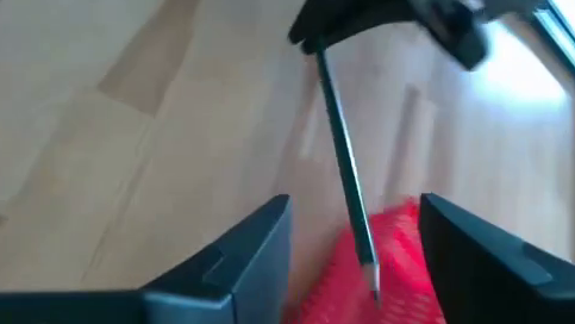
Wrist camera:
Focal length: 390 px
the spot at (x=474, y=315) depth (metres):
0.073
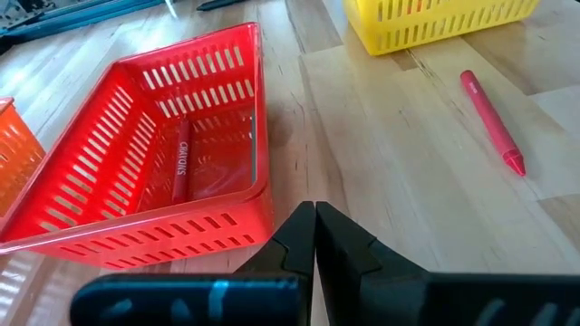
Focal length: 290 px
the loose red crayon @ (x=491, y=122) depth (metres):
0.163
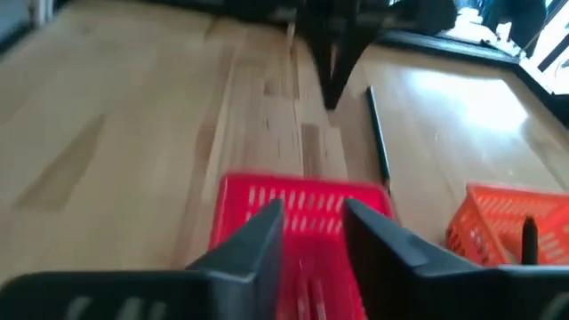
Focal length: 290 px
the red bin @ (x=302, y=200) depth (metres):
0.203
